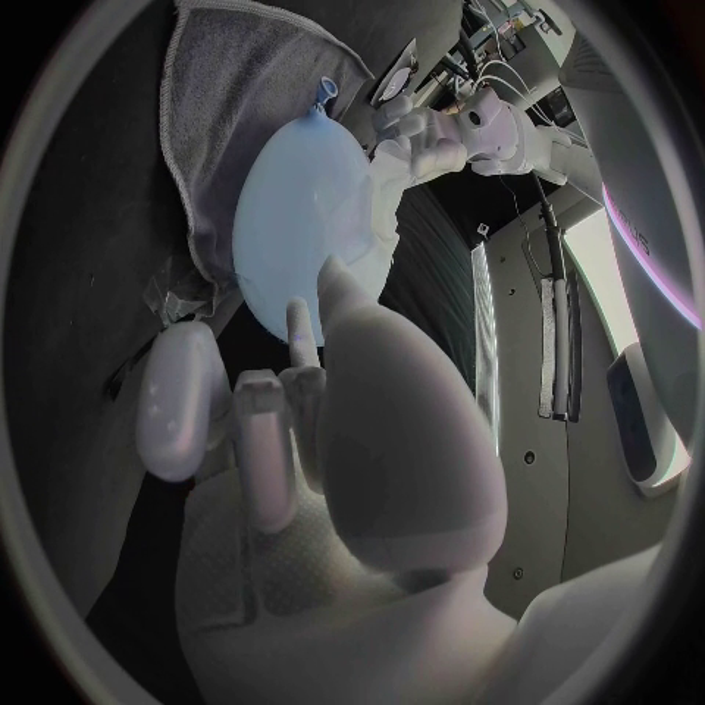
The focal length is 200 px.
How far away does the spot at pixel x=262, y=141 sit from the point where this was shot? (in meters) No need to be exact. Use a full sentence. The camera is separated from the spot at pixel x=262, y=141 by 0.14 m.
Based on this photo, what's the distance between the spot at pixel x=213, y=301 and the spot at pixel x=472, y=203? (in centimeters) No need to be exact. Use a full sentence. Measured point to point, the spot at pixel x=213, y=301 and the spot at pixel x=472, y=203 are 305 cm apart.
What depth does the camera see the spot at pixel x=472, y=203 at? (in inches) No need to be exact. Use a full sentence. The camera is separated from the spot at pixel x=472, y=203 by 81 in.
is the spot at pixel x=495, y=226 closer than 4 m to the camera Yes.
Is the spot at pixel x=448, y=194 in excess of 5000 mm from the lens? No.
